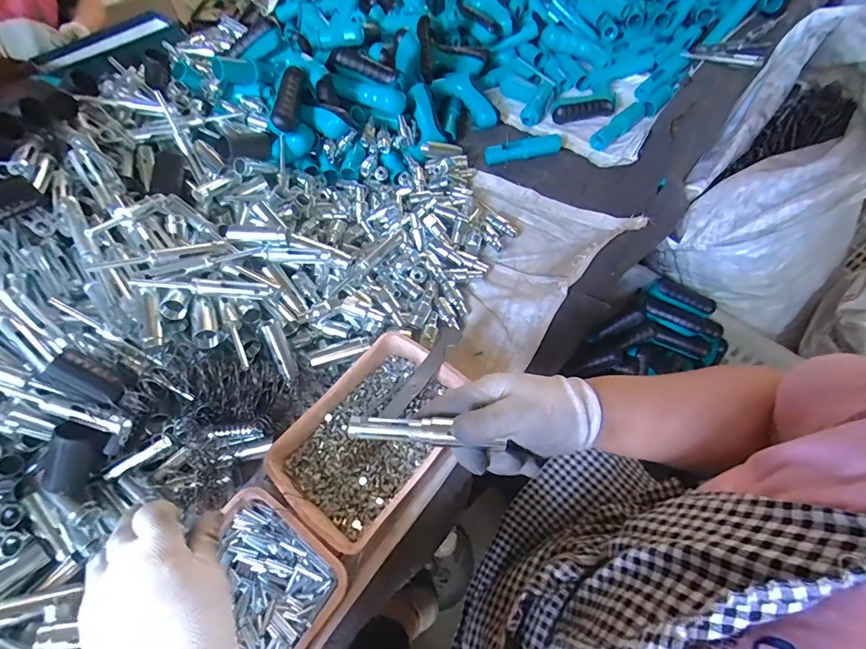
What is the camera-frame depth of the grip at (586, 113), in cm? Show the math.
Edges: (552, 116), (613, 105)
Real size parallel to the image plane ≈ 10.9 cm
Size in the image = √((613 - 552)² + (116 - 105)²) = 62 px
Focal length ≈ 430 px
Distance = focal length × real size / size in the image = 430 × 10.9 / 62 = 75.6 cm
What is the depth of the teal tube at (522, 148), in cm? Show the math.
Edges: (484, 157), (562, 141)
Real size parallel to the image plane ≈ 13.2 cm
Size in the image = √((562 - 484)² + (157 - 141)²) = 80 px
Distance = focal length × real size / size in the image = 430 × 13.2 / 80 = 71.0 cm
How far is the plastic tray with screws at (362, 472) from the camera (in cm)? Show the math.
Edges: (282, 495), (426, 350)
Real size parallel to the image plane ≈ 21.5 cm
Size in the image = √((426 - 282)² + (495 - 350)²) = 204 px
Distance = focal length × real size / size in the image = 430 × 21.5 / 204 = 45.3 cm
